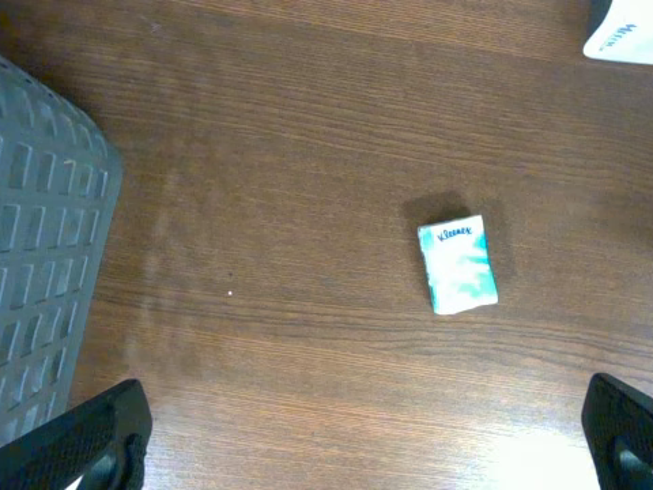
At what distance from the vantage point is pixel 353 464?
39.1 cm

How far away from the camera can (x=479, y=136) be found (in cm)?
38.0

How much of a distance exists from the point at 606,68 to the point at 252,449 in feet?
1.522

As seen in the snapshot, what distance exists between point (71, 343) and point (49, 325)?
0.056 m

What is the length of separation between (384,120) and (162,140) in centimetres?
19.5

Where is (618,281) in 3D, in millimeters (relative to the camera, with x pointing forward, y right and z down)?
(371, 262, 32)

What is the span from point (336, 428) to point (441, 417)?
9.4 centimetres

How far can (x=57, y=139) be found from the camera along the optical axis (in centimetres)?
29.1

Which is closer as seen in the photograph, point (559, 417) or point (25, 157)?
point (25, 157)

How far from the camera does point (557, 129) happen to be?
374 mm

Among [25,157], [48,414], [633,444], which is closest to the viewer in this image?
[633,444]

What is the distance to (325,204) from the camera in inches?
15.41

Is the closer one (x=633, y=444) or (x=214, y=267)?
(x=633, y=444)

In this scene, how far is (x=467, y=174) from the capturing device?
38.1 centimetres

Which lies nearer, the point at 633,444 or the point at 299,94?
the point at 633,444

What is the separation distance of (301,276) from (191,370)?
0.128m

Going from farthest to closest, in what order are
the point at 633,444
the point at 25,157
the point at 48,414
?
1. the point at 48,414
2. the point at 25,157
3. the point at 633,444

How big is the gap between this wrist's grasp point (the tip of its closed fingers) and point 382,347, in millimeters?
302

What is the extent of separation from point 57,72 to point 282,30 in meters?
0.200

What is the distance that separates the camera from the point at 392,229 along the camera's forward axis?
387mm

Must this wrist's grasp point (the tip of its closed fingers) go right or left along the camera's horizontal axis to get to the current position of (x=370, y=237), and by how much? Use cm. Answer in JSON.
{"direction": "right", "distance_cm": 3.1}

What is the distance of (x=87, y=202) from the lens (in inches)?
13.63

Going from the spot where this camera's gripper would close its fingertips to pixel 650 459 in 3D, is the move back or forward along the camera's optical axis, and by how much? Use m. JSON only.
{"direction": "back", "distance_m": 0.026}

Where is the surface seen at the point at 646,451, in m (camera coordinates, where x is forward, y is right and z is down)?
(0.069, 0.054, 0.035)

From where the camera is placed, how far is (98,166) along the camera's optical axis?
0.350 m

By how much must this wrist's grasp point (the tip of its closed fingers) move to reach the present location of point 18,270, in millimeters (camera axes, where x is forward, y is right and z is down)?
(187, -192, -19)

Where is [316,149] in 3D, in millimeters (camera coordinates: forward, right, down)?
(392, -8, -84)
